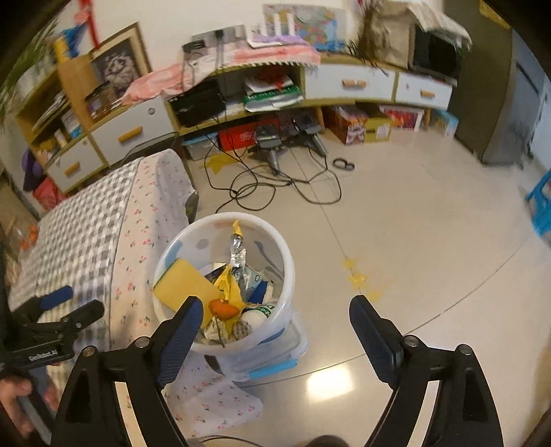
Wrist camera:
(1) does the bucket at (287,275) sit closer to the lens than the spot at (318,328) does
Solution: Yes
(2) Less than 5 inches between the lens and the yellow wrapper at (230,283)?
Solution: No
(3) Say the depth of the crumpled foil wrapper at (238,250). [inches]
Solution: Approx. 11.4 inches
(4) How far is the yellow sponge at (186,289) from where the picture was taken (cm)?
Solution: Approx. 23.9 centimeters
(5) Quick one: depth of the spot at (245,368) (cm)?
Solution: Approx. 33.5 centimeters
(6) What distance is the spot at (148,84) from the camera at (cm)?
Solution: Approx. 54.6 centimeters
